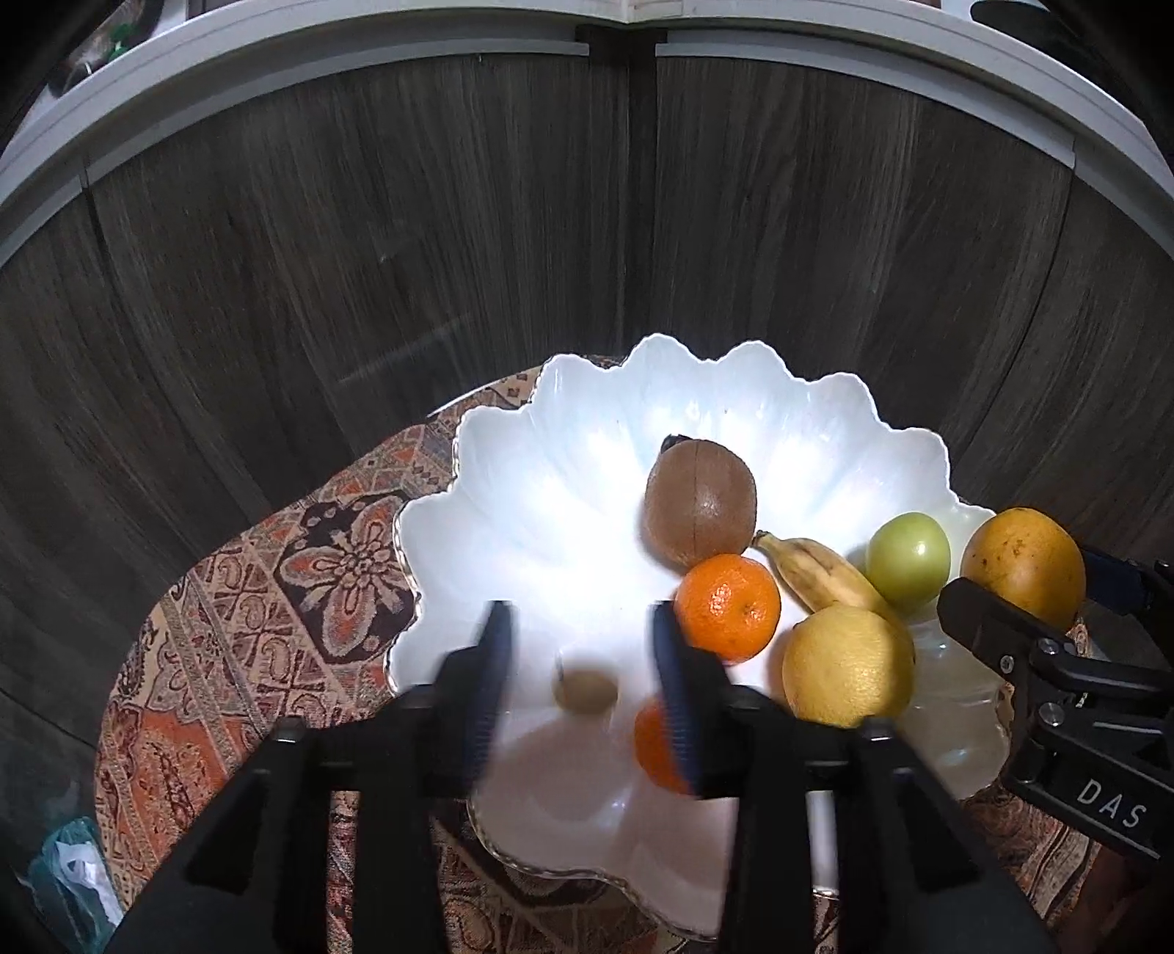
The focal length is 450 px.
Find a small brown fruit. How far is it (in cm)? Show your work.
Position in the image: (698, 494)
Edges: (644, 504), (756, 504)
Span in the image = 756 − 644 = 112 px
True span ≈ 5.3 cm
Depth = focal length × true span ÷ span in the image = 450 × 5.3 ÷ 112 = 21.3 cm
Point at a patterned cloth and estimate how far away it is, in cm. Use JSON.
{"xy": [283, 624], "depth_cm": 20.4}
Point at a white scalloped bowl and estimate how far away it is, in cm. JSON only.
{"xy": [536, 525], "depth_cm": 22.0}
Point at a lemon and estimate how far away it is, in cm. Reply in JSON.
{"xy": [845, 660], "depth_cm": 13.8}
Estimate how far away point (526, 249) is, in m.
0.359
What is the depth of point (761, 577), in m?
0.175
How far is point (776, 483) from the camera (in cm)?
24.8
